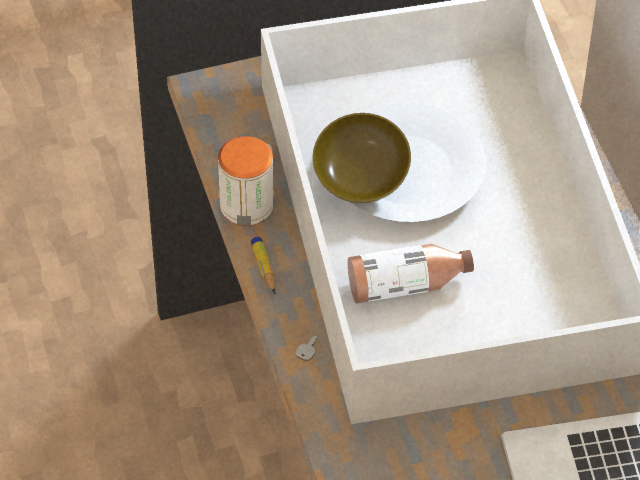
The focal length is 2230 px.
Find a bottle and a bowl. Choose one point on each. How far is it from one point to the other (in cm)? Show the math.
Bottle: pixel (405, 271), depth ≈ 295.2 cm
Bowl: pixel (361, 157), depth ≈ 310.4 cm
Offset in the image plane ≈ 16.6 cm
Depth offset = 310.4 − 295.2 = 15.2 cm
Straight-line distance = √(offset in the image plane² + depth offset²) = √(16.6² + 15.2²) = 22.5 cm
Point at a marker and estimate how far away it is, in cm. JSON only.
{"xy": [263, 262], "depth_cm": 301.5}
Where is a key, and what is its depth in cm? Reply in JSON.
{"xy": [306, 350], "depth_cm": 294.0}
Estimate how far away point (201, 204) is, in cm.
374.1
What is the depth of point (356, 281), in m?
2.94
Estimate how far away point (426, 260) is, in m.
2.96
